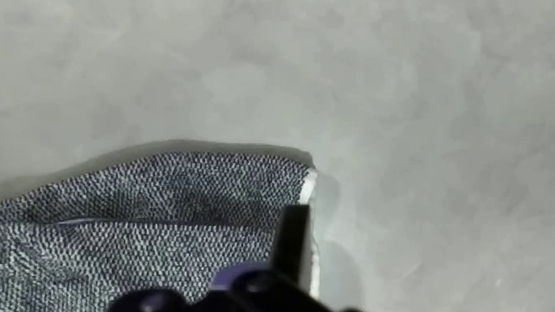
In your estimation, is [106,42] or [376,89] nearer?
[106,42]

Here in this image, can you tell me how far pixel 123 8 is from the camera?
40.0cm

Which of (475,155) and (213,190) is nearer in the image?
(213,190)

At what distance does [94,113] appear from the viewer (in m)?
0.417

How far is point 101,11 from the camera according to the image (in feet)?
1.310

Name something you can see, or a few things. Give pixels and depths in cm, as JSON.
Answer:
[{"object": "towel", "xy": [50, 285], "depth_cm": 41.4}]

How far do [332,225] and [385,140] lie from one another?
0.254ft

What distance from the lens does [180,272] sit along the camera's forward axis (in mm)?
390

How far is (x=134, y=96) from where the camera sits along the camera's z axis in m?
0.416

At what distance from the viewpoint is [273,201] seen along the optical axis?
428 millimetres

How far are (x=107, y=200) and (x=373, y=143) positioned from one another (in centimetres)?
18.9

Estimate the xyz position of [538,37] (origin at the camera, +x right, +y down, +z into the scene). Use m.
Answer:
(0.201, -0.092, 0.436)

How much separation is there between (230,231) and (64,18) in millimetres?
170

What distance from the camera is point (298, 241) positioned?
13.4cm

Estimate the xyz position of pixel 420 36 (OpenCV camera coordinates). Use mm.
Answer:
(105, -88, 425)

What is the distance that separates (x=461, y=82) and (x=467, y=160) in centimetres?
6.4

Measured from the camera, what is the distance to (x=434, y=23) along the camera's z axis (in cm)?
42.3

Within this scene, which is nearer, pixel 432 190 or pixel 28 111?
pixel 28 111
